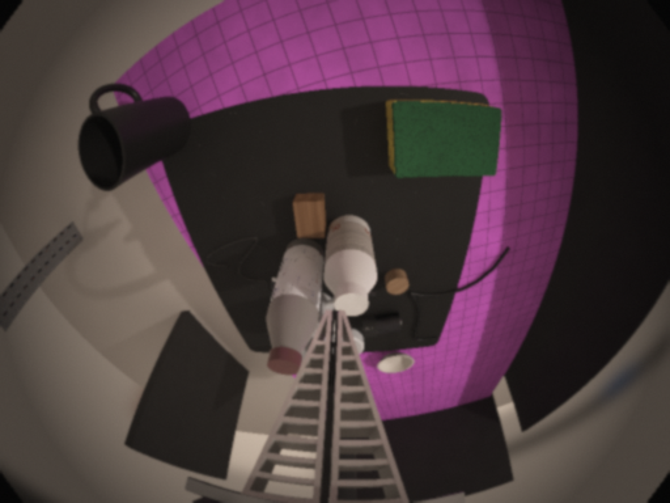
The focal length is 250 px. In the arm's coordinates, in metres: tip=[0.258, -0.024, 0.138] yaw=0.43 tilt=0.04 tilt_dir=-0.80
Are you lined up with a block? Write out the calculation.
Block: pixel (309, 215)
Where the gripper would land: (339, 187)
Offset right in the image ≈ -0.031 m
Offset up in the image ≈ -0.025 m
Image right, in the arm's axes = (cos(yaw), sin(yaw)) = (cos(0.43), sin(0.43)) = (0.909, 0.417)
Image up, in the arm's axes = (-sin(yaw), cos(yaw)) = (-0.417, 0.909)
Move = offset right × image right + offset up × image up = -0.031 × (0.909, 0.417) + (-0.025) × (-0.417, 0.909) = (-0.018, -0.036) m
Goal = tip + move = (0.258, -0.024) + (-0.018, -0.036) = (0.240, -0.060) m
Distance to move = √((-0.018)² + (-0.036)²) = 0.040 m
Lined up (within 0.02 m)? 0.040 ≥ 0.02, so no
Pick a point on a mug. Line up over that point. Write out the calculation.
Mug: pixel (136, 132)
Where the gripper would land: (339, 187)
Offset right in the image ≈ -0.173 m
Offset up in the image ≈ 0.094 m
Image right, in the arm's axes = (cos(yaw), sin(yaw)) = (cos(0.43), sin(0.43)) = (0.909, 0.417)
Image up, in the arm's axes = (-sin(yaw), cos(yaw)) = (-0.417, 0.909)
Move = offset right × image right + offset up × image up = -0.173 × (0.909, 0.417) + 0.094 × (-0.417, 0.909) = (-0.196, 0.013) m
Goal = tip + move = (0.258, -0.024) + (-0.196, 0.013) = (0.062, -0.011) m
Distance to move = √((-0.196)² + 0.013²) = 0.196 m
Lined up already (within 0.02 m)? 0.196 ≥ 0.02, so no
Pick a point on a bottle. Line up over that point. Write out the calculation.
Bottle: pixel (350, 263)
Where the gripper would land: (339, 187)
Offset right in the image ≈ 0.012 m
Offset up in the image ≈ -0.039 m
Image right, in the arm's axes = (cos(yaw), sin(yaw)) = (cos(0.43), sin(0.43)) = (0.909, 0.417)
Image up, in the arm's axes = (-sin(yaw), cos(yaw)) = (-0.417, 0.909)
Move = offset right × image right + offset up × image up = 0.012 × (0.909, 0.417) + (-0.039) × (-0.417, 0.909) = (0.027, -0.030) m
Goal = tip + move = (0.258, -0.024) + (0.027, -0.030) = (0.285, -0.054) m
Distance to move = √(0.027² + (-0.030)²) = 0.040 m
Lined up already (within 0.02 m)? 0.040 ≥ 0.02, so no
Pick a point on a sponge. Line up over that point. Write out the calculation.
Sponge: pixel (442, 138)
Where the gripper would land: (339, 187)
Offset right in the image ≈ 0.095 m
Offset up in the image ≈ 0.073 m
Image right, in the arm's axes = (cos(yaw), sin(yaw)) = (cos(0.43), sin(0.43)) = (0.909, 0.417)
Image up, in the arm's axes = (-sin(yaw), cos(yaw)) = (-0.417, 0.909)
Move = offset right × image right + offset up × image up = 0.095 × (0.909, 0.417) + 0.073 × (-0.417, 0.909) = (0.056, 0.106) m
Goal = tip + move = (0.258, -0.024) + (0.056, 0.106) = (0.314, 0.082) m
Distance to move = √(0.056² + 0.106²) = 0.120 m
Lined up already (within 0.02 m)? 0.120 ≥ 0.02, so no
